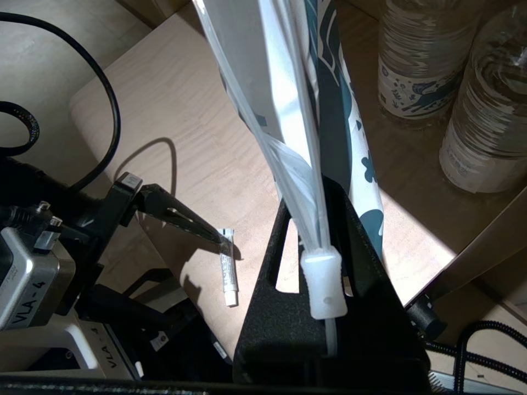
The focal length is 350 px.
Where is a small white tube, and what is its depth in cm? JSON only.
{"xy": [226, 247], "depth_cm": 34.1}
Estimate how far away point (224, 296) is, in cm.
32.7
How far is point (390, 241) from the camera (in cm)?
31.2
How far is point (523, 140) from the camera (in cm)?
21.4
